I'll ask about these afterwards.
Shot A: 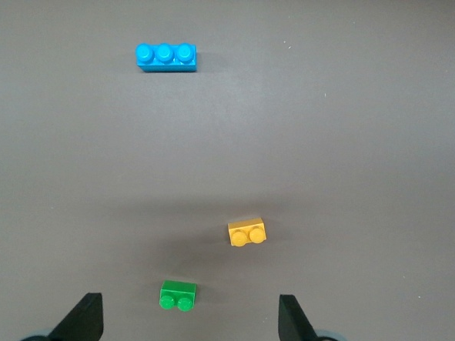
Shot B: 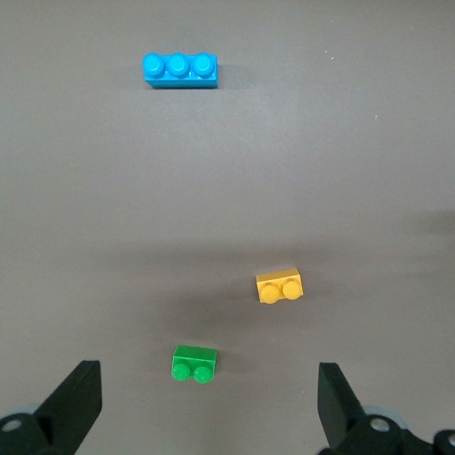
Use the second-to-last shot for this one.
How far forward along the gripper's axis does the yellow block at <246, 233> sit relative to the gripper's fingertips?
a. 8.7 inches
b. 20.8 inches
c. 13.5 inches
c
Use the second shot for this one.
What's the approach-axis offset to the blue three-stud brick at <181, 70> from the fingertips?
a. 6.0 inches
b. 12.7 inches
b
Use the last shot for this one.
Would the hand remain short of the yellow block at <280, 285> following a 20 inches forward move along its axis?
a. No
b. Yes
a
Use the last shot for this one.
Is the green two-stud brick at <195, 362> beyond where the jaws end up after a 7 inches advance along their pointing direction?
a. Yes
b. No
a
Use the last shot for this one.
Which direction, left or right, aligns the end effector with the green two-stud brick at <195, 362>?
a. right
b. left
b
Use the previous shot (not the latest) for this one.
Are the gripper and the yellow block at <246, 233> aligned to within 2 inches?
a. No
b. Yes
a
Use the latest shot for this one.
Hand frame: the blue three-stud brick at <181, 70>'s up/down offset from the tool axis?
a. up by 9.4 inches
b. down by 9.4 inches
a
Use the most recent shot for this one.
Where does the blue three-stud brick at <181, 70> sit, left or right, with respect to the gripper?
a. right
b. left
b
